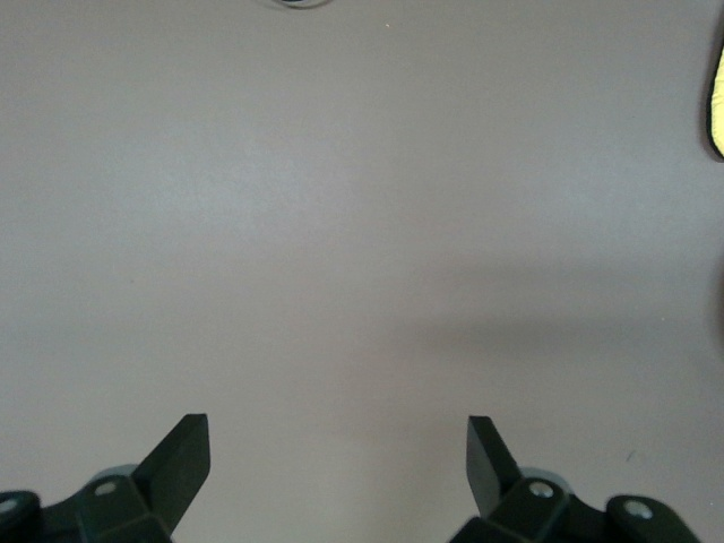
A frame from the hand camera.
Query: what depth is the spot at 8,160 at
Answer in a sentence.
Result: The camera is separated from the spot at 8,160 by 59.2 cm.
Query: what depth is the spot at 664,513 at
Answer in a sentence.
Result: The camera is separated from the spot at 664,513 by 9.8 cm.
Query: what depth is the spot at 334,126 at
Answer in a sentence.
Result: The camera is separated from the spot at 334,126 by 57.9 cm.
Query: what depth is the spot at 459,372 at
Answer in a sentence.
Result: The camera is separated from the spot at 459,372 by 61.4 cm.
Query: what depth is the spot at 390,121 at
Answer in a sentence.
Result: The camera is separated from the spot at 390,121 by 57.6 cm.
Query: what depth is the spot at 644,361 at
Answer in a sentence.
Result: The camera is separated from the spot at 644,361 by 60.8 cm.
